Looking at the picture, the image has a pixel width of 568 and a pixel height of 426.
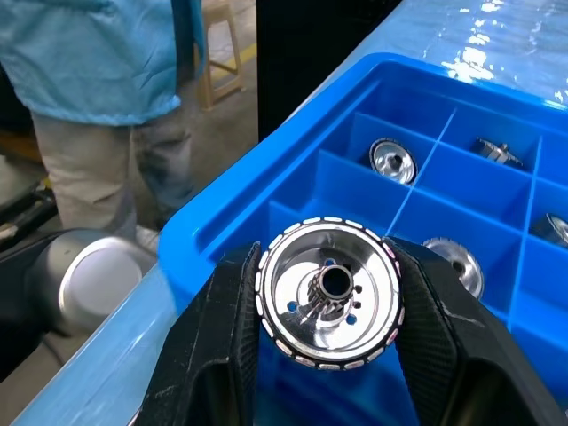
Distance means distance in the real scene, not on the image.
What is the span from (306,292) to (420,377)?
3.1 cm

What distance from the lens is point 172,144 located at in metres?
0.861

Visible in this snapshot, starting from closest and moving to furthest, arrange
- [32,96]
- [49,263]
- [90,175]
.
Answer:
[49,263], [32,96], [90,175]

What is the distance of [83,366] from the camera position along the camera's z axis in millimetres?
147

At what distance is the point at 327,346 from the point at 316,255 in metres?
0.023

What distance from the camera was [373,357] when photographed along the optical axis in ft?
0.254

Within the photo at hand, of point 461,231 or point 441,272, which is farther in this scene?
point 461,231

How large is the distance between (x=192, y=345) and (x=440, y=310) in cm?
4.7

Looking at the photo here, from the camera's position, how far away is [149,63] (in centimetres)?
57.2

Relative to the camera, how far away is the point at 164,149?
86.4 centimetres

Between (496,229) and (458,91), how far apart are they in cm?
10.3

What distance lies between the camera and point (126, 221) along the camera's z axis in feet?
2.709

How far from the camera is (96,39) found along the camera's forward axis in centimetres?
50.3

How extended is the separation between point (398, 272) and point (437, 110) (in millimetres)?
183

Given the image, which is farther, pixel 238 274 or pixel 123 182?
pixel 123 182

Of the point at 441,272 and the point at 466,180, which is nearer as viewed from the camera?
the point at 441,272

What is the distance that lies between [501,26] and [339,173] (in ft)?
1.657

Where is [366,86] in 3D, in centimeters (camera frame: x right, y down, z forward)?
(5.6, -8.2, 22.3)

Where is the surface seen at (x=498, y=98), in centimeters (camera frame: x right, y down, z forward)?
(13.5, -7.1, 21.1)

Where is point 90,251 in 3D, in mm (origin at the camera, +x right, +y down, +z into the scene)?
(-158, 32, 289)

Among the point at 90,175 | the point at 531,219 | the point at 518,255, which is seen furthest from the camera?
the point at 90,175

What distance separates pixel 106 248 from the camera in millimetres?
300

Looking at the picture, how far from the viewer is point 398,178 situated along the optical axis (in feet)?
0.641
